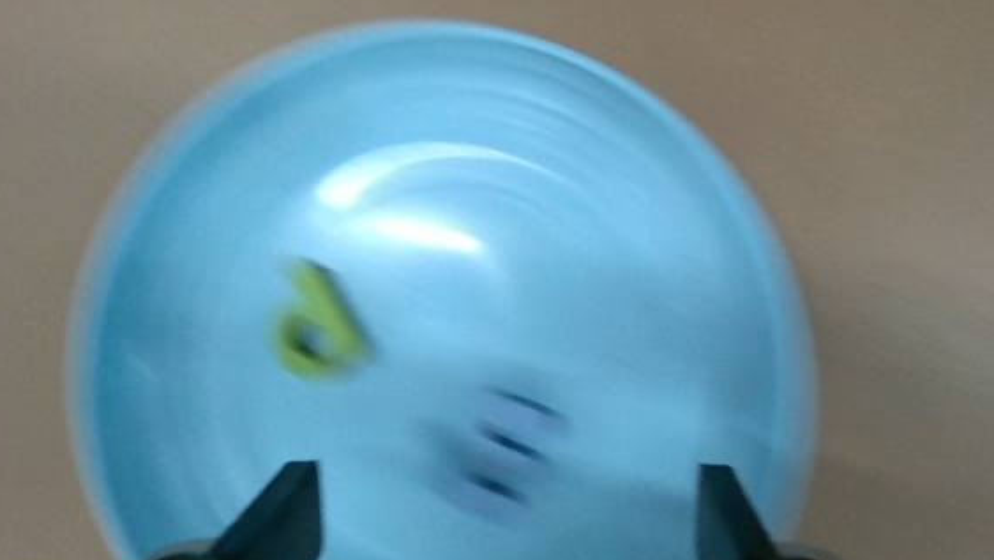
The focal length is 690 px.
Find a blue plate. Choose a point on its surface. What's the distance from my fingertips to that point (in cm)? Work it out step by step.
Where the fingertips would meet: pixel (508, 506), depth ≈ 16.4 cm
Blue plate: pixel (685, 223), depth ≈ 19.3 cm
Forward = object depth - fingertip depth = 19.3 - 16.4 = 2.9 cm
Right of the fingertips ≈ 4.8 cm
Down from the fingertips ≈ -6.9 cm
Distance = √(forward² + right² + down²) = √(2.9² + 4.8² + (-6.9)²) = 8.9 cm
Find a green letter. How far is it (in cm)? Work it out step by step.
Location: (316, 327)
Opposite edges: (276, 341), (345, 301)
Apparent size = √((345 - 276)² + (341 - 301)²) = 80 px
Real size ≈ 2.3 cm
Distance = focal length × real size / apparent size = 690 × 2.3 / 80 = 19.8 cm
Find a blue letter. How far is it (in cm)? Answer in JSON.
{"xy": [504, 442], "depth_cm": 20.4}
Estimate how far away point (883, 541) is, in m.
0.205
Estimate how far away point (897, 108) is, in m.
0.203
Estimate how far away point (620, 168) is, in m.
0.195
